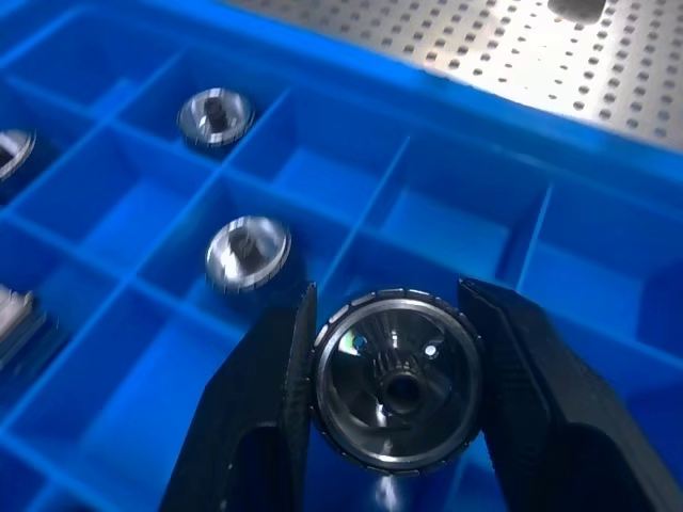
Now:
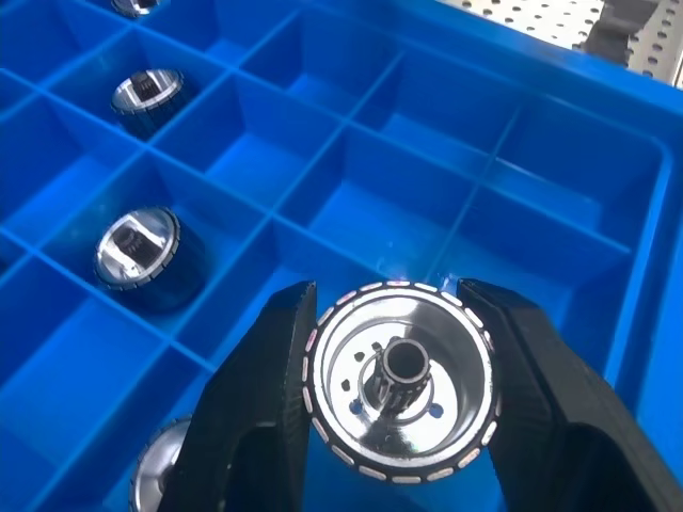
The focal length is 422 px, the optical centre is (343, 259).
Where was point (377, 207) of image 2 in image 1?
hidden
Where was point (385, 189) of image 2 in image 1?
hidden
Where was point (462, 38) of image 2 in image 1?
[631, 173]
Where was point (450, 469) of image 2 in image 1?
on the gripper
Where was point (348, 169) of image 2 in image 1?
hidden
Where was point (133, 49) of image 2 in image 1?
[217, 194]
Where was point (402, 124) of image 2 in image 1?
[535, 253]
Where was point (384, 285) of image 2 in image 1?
moved
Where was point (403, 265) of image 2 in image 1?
hidden
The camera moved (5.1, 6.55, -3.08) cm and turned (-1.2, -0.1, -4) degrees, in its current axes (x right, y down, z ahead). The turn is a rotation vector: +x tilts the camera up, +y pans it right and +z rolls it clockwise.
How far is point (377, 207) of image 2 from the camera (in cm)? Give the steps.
Match in image 1: hidden, so can't triangulate
Depth ≈ 18.3 cm
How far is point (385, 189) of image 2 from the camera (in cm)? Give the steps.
Match in image 1: hidden, so can't triangulate
Depth ≈ 18.4 cm
